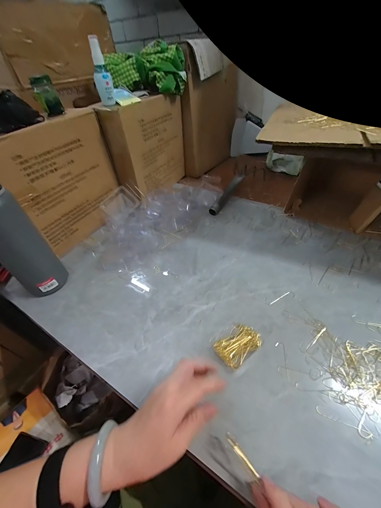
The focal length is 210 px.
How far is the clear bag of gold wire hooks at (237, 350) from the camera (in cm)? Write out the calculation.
Endpoints: (222, 362), (255, 329)
True size ≈ 7.4 cm
Size in pixels = √((255 - 222)² + (362 - 329)²) = 47 px
Depth = focal length · true size / size in pixels = 210 · 7.4 / 47 = 33.1 cm
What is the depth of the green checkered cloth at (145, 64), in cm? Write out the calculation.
Endpoints: (104, 63), (185, 65)
True size ≈ 22.5 cm
Size in pixels = √((185 - 104)² + (65 - 63)²) = 81 px
Depth = focal length · true size / size in pixels = 210 · 22.5 / 81 = 58.3 cm
